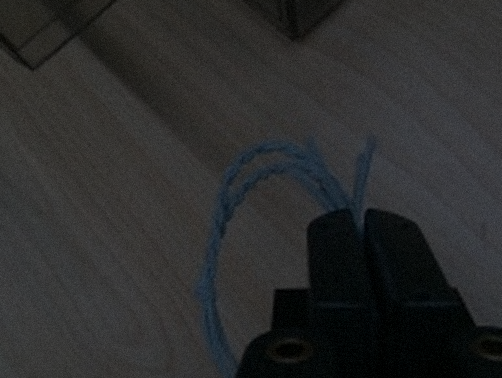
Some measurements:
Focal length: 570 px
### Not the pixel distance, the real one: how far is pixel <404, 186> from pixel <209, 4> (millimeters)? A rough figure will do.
104 millimeters.

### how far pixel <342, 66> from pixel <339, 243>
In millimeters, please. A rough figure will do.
127 millimeters.

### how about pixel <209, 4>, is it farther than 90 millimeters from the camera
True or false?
True.

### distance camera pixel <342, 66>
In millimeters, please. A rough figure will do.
207 millimeters.

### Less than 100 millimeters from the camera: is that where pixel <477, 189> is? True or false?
False.

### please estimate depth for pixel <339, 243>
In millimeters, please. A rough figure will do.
93 millimeters.

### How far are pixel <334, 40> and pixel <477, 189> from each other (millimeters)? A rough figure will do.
76 millimeters.

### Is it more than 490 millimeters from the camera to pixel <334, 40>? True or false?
False.

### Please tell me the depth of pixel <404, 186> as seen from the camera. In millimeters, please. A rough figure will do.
188 millimeters.

